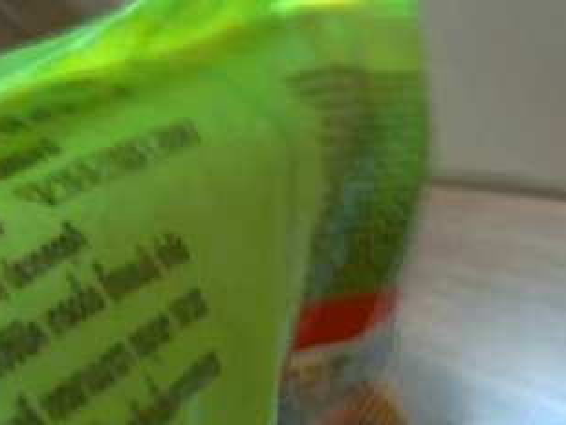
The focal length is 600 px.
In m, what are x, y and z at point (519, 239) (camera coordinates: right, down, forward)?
(0.226, 0.026, 0.600)

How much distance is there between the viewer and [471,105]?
53.0 centimetres

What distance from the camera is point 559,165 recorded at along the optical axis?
539 mm

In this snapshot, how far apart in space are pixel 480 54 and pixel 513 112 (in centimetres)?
6.8

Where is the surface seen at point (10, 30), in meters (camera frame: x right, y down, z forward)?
(-0.354, -0.237, 0.746)

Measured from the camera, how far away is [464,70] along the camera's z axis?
49.1 centimetres

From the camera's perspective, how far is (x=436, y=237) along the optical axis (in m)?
0.683

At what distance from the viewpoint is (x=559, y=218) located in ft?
1.901

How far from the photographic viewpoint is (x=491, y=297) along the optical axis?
1.909ft

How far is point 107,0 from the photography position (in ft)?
2.406

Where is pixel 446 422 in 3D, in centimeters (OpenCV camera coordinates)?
(14.4, 18.8, 53.9)

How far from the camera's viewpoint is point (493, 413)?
0.512 metres

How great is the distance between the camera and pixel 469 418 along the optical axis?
0.524 m
